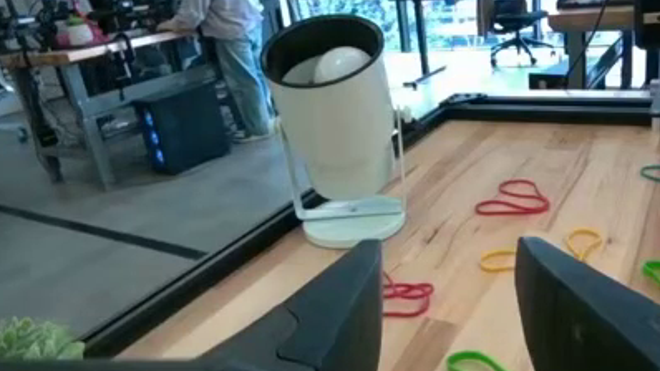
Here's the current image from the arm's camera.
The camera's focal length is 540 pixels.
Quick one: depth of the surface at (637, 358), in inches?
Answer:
2.3 in
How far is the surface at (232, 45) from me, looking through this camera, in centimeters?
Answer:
327.7 cm
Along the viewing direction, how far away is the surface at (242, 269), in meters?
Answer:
0.511 m
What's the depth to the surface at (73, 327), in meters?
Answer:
2.074 m
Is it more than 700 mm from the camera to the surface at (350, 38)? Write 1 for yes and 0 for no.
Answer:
0
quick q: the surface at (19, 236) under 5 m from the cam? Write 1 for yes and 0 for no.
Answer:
1
